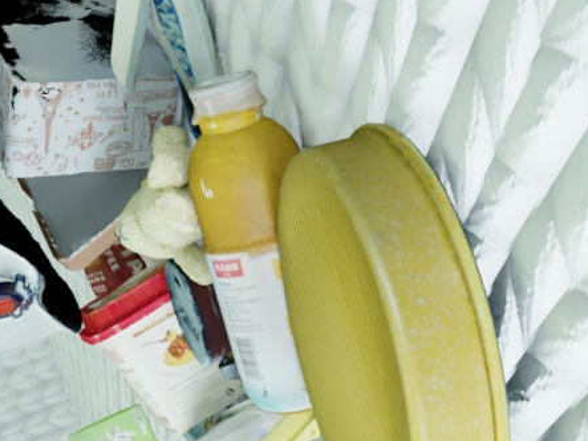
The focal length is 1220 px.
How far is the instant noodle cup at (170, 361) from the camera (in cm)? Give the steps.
Edges: (115, 293), (202, 423)
True size ≈ 13.0 cm
Size in pixels = √((202 - 115)² + (423 - 293)²) = 156 px
Depth = focal length · true size / size in pixels = 1220 · 13.0 / 156 = 101.7 cm
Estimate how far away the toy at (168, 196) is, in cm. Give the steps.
Edges: (174, 125), (198, 283)
True size ≈ 10.1 cm
Size in pixels = √((198 - 174)² + (283 - 125)²) = 160 px
Depth = focal length · true size / size in pixels = 1220 · 10.1 / 160 = 77.0 cm
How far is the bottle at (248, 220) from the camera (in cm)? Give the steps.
Edges: (248, 70), (265, 411)
True size ≈ 19.0 cm
Size in pixels = √((265 - 248)² + (411 - 70)²) = 341 px
Depth = focal length · true size / size in pixels = 1220 · 19.0 / 341 = 68.0 cm
